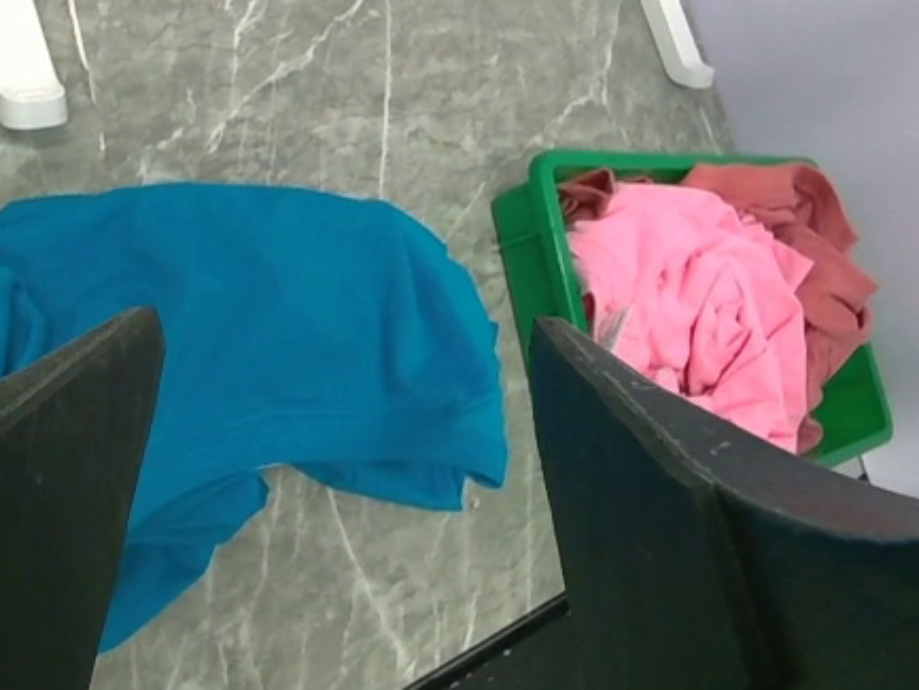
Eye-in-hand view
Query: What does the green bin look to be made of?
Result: It looks like plastic.
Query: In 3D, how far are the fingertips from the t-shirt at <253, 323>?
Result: around 21 cm
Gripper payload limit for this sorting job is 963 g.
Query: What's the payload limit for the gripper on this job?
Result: The gripper payload limit is 963 g.
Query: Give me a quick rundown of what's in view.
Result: A blue garment or cloth is spread out on a grey surface, with a green bin of crumpled pink and brick-red fabric to its right. Two dark gripper fingers reach in from the lower left and lower right. Parts of white objects show along the top edge.
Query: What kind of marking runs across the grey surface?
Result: White marble-like veins
